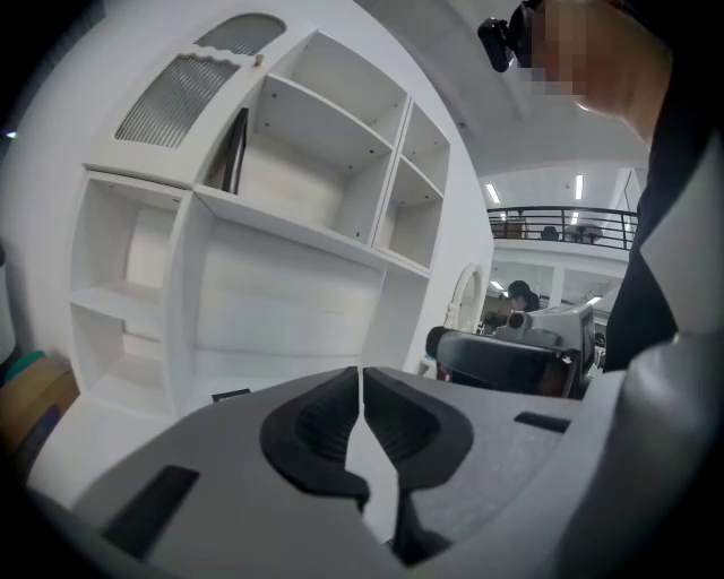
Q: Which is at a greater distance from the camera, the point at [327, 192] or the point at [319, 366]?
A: point at [319, 366]
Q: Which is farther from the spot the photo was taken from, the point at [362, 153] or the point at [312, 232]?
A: point at [362, 153]
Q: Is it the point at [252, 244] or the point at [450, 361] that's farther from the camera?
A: point at [252, 244]
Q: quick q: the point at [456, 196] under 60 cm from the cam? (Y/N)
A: N
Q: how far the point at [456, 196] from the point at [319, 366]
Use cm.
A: 142.0
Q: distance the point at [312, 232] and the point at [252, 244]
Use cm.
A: 26.4
